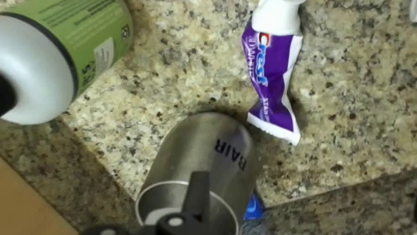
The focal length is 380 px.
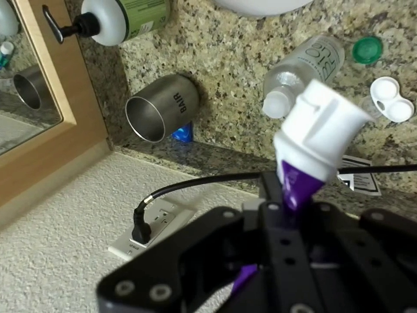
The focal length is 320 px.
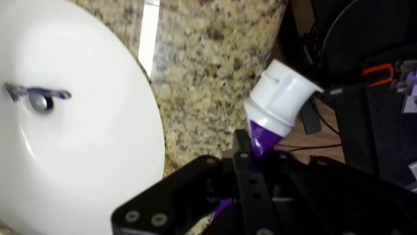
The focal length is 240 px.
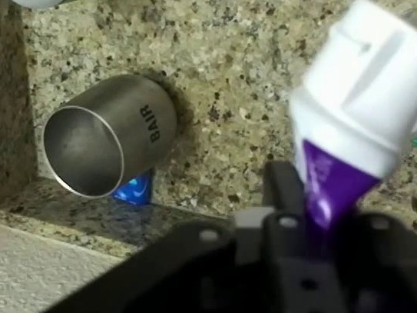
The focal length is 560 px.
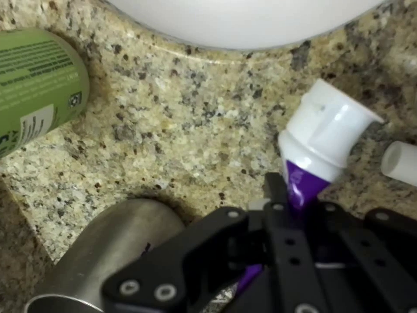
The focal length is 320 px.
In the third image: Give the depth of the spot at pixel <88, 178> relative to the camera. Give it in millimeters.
About 364 mm.

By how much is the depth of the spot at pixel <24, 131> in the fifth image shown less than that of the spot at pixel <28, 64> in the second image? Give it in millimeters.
616 mm.

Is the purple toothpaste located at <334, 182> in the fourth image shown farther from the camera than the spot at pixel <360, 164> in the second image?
No.

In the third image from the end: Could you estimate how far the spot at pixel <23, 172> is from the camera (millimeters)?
About 370 mm.

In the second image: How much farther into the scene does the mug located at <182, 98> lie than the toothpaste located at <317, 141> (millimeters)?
About 382 mm.

